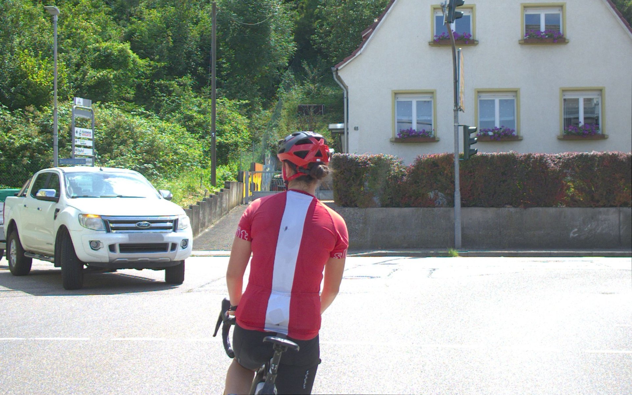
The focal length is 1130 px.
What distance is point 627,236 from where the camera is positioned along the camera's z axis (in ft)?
95.1

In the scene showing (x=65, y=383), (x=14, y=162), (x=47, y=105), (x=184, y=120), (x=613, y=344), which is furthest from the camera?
(x=184, y=120)

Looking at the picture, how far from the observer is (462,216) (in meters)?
29.5

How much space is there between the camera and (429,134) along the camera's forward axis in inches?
1364

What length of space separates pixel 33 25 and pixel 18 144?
21.0 ft

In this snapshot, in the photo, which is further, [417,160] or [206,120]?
[206,120]

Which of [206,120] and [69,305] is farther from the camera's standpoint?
[206,120]

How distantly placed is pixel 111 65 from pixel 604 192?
76.6 ft

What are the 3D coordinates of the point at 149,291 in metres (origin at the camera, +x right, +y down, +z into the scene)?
(-2.31, 1.36, 15.81)

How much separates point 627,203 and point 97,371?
22290mm

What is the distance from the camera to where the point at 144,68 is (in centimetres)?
4527

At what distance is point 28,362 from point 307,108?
49.4 meters

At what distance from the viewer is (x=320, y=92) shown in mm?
60849

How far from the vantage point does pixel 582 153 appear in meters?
34.5

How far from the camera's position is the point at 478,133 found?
29.1 m

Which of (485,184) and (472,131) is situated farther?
(472,131)

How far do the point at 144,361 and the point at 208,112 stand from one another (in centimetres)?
3894

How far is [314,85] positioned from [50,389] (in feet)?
175

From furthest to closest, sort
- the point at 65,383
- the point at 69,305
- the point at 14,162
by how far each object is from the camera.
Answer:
the point at 14,162
the point at 69,305
the point at 65,383

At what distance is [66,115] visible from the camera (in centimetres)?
3076

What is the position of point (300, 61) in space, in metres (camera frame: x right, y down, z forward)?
(-0.77, -7.58, 64.94)

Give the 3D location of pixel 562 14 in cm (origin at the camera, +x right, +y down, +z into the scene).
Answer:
(766, -549, 3478)

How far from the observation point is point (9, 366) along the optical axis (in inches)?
375
